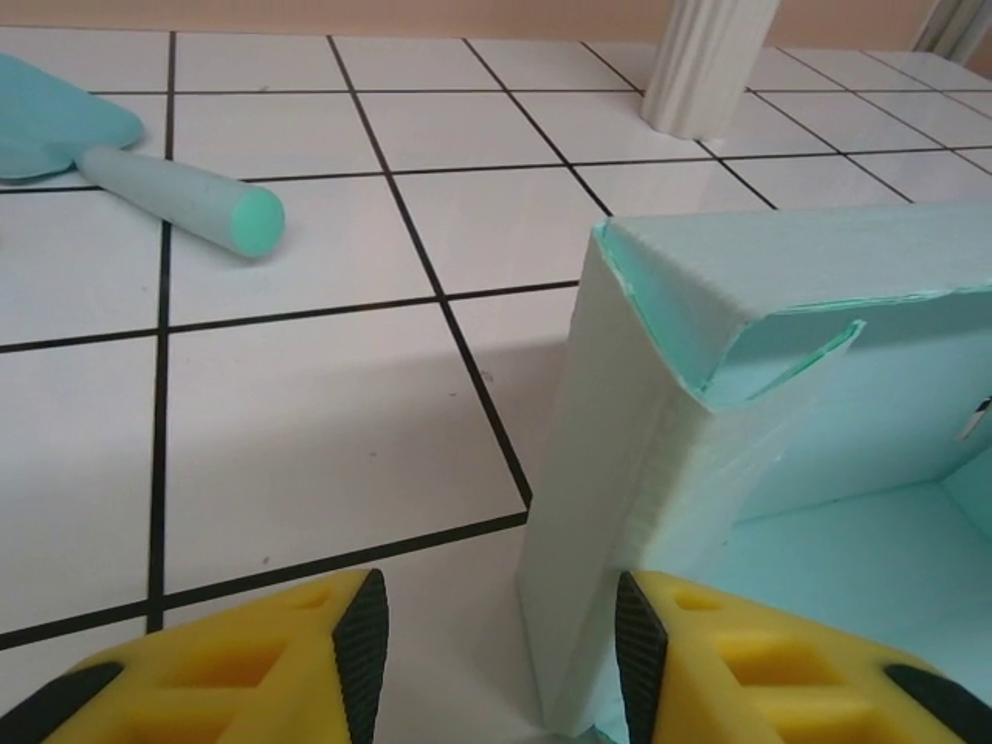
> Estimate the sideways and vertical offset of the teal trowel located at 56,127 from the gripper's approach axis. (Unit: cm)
19.8 cm to the left / 5.1 cm up.
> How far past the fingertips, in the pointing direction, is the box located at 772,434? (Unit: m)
0.012 m.
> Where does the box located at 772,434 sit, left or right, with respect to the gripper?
Right.
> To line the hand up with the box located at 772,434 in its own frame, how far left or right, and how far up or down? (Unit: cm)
4.2 cm to the right / 2.2 cm up.
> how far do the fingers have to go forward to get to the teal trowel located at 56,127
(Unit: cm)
22.3 cm.
